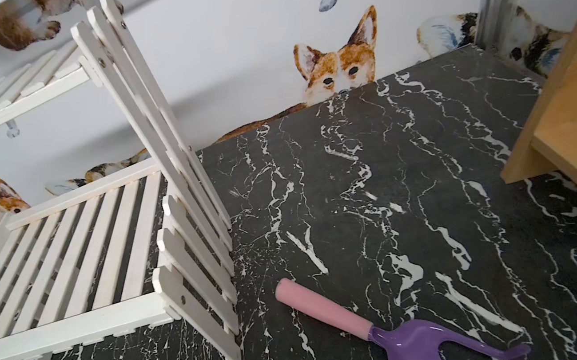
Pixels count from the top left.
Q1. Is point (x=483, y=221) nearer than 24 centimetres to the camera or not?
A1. no

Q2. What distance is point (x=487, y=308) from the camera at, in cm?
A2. 29.8 centimetres

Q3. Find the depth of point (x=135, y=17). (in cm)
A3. 47.8 centimetres

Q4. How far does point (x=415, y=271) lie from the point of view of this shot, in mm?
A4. 334 millimetres

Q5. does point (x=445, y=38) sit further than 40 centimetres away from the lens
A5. yes

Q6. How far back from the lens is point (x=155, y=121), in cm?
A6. 26.7 centimetres

